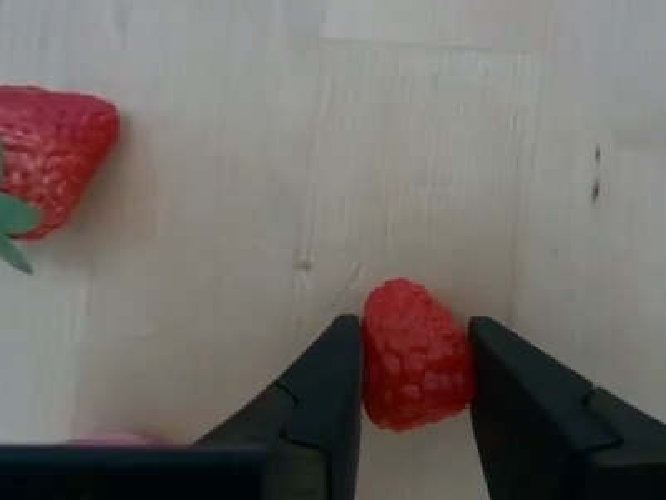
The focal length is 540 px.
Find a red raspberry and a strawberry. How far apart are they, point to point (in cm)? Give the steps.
Red raspberry: pixel (416, 352), depth ≈ 9.8 cm
Strawberry: pixel (15, 153), depth ≈ 10.1 cm
Offset across the image ≈ 8.4 cm
Depth offset = 10.1 - 9.8 = 0.3 cm
Straight-line distance = √(offset across the image² + depth offset²) = √(8.4² + 0.3²) = 8.4 cm
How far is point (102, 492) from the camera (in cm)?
3.5
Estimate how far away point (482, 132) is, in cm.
12.1
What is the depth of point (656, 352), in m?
0.115
